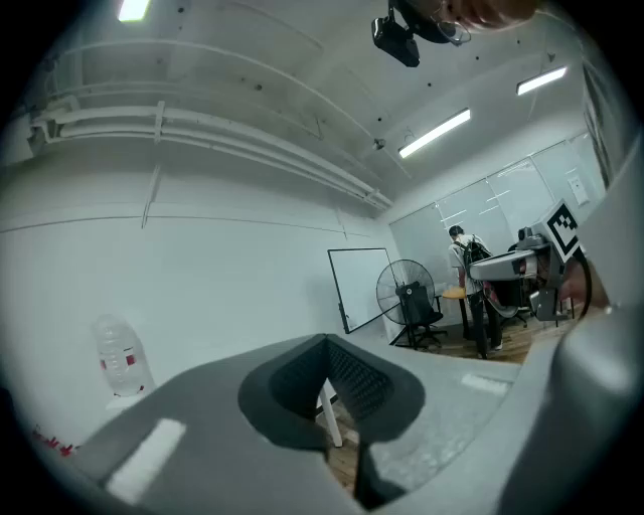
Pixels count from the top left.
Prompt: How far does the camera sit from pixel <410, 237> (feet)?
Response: about 9.0 feet

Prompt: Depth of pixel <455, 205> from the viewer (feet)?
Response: about 6.9 feet

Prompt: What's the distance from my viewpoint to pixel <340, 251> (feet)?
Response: about 5.4 feet

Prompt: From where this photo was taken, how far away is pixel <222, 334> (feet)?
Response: about 3.2 feet

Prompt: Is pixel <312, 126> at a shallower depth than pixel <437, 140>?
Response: yes

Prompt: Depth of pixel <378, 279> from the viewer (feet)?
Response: about 5.8 feet

